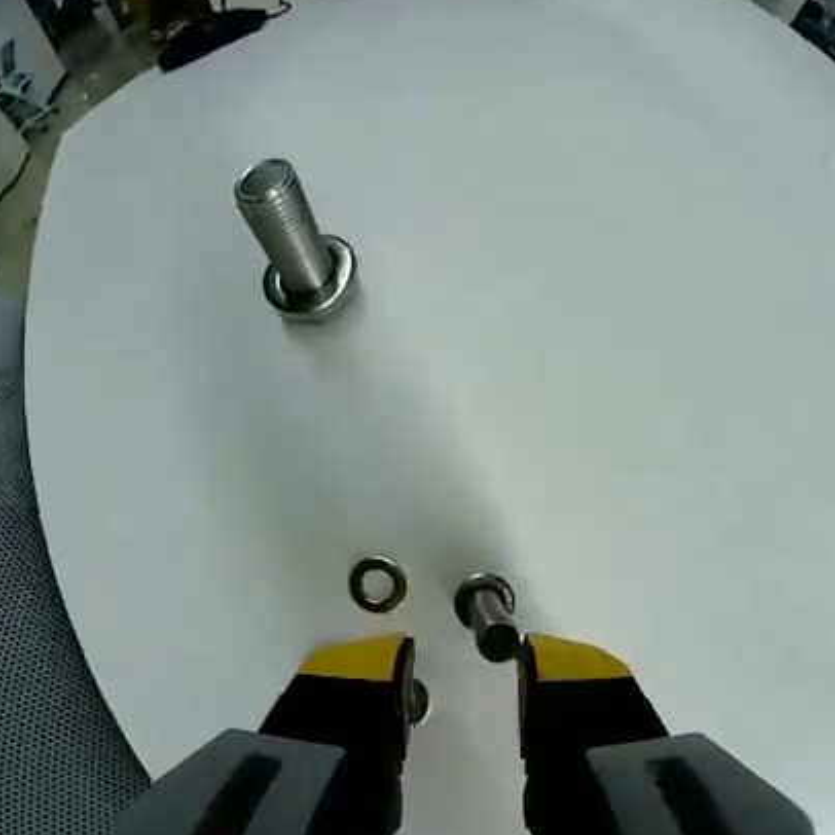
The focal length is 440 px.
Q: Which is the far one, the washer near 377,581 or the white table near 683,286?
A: the white table
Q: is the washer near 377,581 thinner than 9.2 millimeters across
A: no
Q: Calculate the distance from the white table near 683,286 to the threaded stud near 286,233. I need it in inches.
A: 6.6 inches
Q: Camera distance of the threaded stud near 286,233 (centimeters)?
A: 11.8 centimeters
